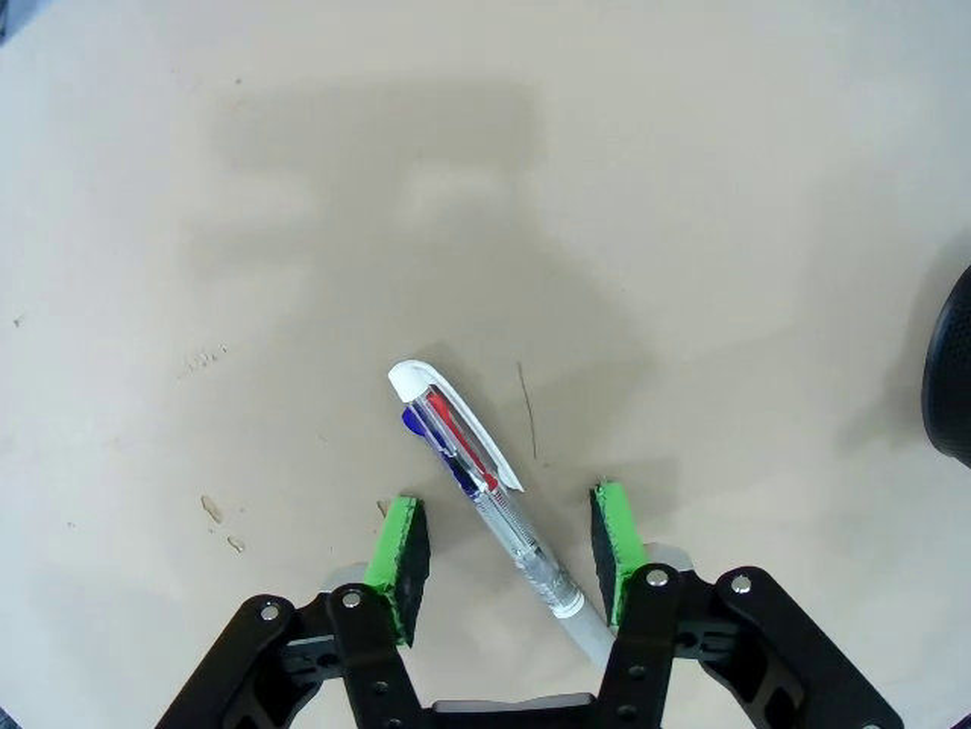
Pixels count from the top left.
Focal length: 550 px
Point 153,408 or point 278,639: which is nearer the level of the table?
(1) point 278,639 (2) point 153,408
(2) point 153,408
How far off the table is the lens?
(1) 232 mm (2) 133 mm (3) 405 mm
(2) 133 mm
